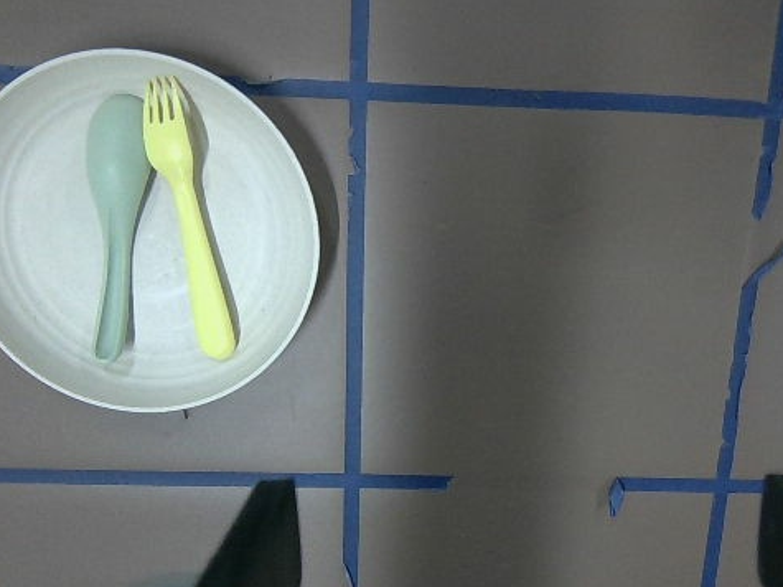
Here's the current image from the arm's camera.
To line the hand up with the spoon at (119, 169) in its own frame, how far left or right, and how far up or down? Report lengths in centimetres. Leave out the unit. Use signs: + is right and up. -20.8, 6.0
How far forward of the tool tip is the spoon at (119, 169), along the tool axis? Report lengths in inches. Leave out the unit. 10.7
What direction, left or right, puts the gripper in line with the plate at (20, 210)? left
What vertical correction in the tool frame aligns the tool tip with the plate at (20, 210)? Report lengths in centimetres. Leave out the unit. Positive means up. 3.7
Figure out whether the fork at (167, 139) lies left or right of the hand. left
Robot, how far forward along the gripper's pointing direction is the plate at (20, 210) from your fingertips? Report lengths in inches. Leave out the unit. 11.0
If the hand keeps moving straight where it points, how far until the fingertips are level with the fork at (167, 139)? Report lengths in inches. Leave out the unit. 10.6
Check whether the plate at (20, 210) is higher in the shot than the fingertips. yes
